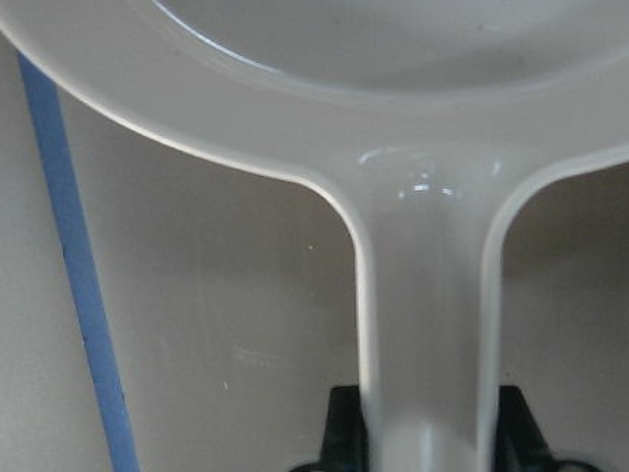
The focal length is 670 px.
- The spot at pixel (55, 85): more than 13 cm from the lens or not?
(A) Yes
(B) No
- (A) Yes
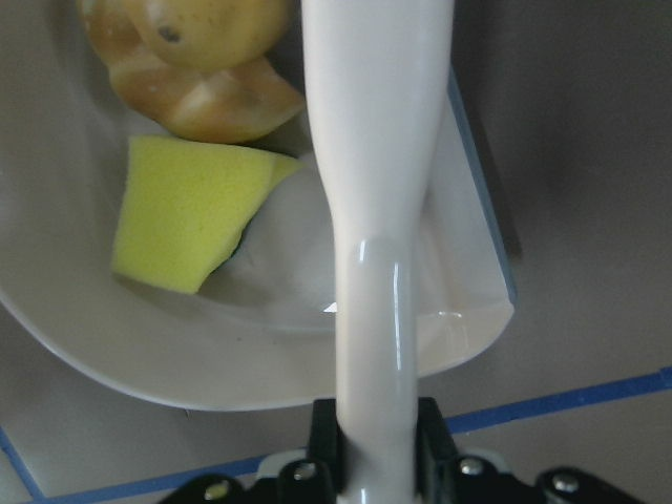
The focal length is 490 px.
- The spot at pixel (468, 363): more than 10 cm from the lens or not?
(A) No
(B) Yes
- (B) Yes
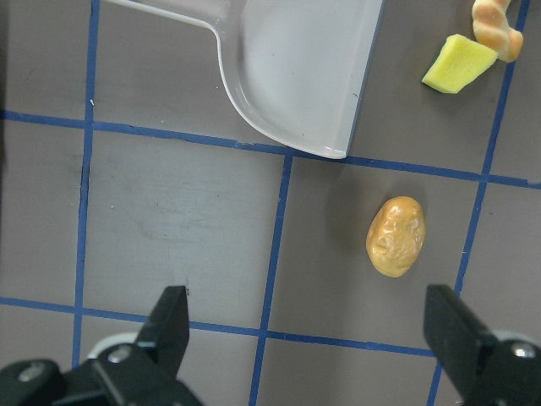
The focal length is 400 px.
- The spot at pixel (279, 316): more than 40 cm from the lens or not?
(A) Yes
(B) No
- (A) Yes
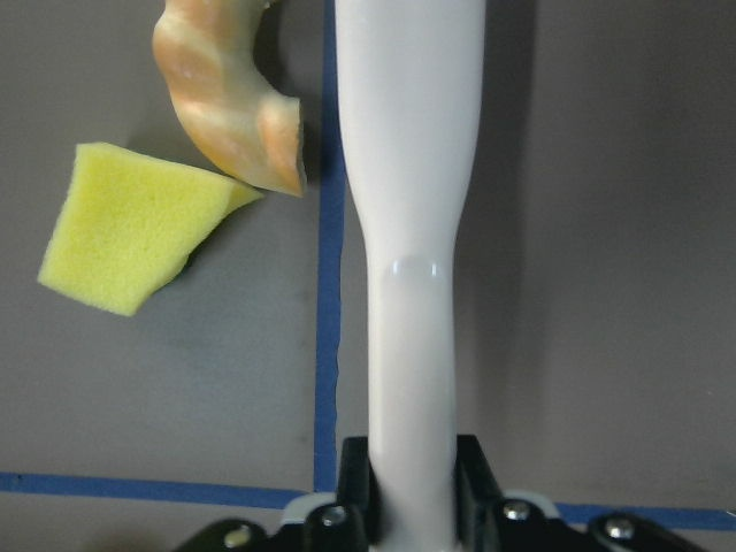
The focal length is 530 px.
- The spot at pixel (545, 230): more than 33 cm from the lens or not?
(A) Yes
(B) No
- (B) No
